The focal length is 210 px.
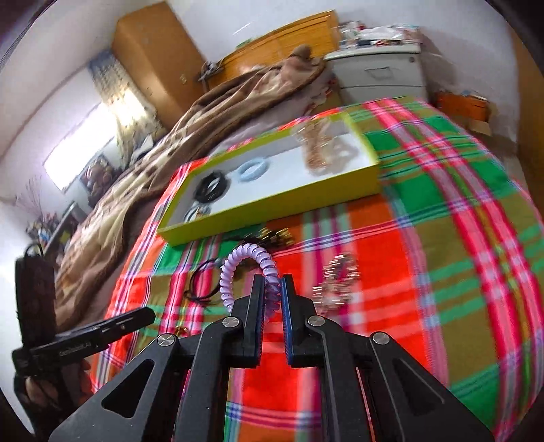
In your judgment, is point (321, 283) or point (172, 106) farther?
point (172, 106)

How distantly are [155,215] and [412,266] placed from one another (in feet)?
1.344

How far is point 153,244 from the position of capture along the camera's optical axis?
0.307 m

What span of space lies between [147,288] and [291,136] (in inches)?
11.73

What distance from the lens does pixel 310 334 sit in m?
0.071

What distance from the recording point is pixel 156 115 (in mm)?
2005

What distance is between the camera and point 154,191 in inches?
20.04

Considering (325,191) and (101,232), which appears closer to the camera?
(325,191)

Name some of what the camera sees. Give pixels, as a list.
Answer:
- purple spiral hair tie [231,266]

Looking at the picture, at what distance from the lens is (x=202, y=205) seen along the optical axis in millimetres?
306

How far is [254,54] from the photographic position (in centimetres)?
117.6

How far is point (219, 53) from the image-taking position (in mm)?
1406

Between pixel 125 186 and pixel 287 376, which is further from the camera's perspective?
pixel 125 186

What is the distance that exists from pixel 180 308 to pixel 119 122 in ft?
8.704

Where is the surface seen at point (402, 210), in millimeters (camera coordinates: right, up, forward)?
(115, 16, 157)

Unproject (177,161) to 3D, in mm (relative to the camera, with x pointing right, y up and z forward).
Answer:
(-279, 201, 562)

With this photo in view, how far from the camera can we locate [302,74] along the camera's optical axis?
2.222 ft

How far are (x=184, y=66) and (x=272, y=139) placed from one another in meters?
2.049
